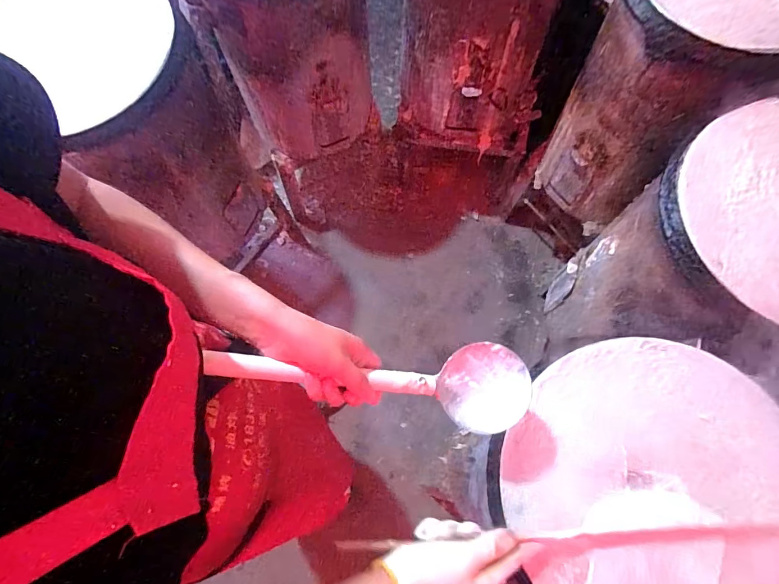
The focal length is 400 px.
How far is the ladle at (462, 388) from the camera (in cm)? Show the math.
Endpoints: (204, 374), (529, 374)
True size ≈ 31.3 cm
Apparent size = 529 − 204 = 325 px
Depth = focal length × true size ÷ apparent size = 400 × 31.3 ÷ 325 = 38.5 cm
